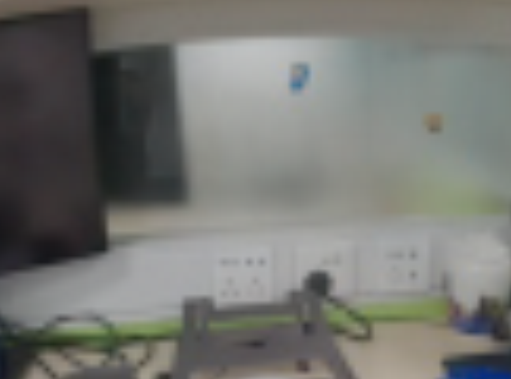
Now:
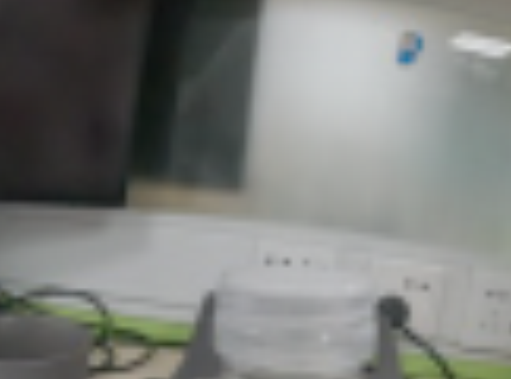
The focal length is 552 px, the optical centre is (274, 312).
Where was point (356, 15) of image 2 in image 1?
[251, 60]
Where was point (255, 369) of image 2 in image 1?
out of view
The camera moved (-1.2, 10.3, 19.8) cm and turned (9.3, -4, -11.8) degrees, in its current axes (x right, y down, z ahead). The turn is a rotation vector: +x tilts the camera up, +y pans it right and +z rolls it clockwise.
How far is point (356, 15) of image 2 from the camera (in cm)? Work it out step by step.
Match in image 1: (251, 60)
Lens distortion: too large to triangulate
Depth by eye ≈ 52.4 cm
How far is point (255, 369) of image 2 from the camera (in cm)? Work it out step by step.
Match in image 1: out of view, so can't triangulate
Depth by eye ≈ 10.4 cm
